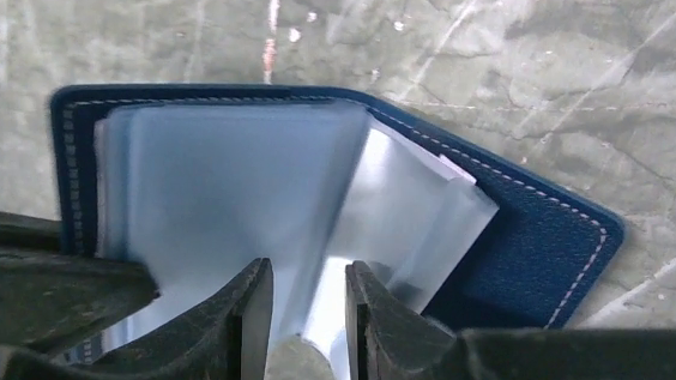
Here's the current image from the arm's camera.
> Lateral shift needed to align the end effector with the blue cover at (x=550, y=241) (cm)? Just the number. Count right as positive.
+6.2
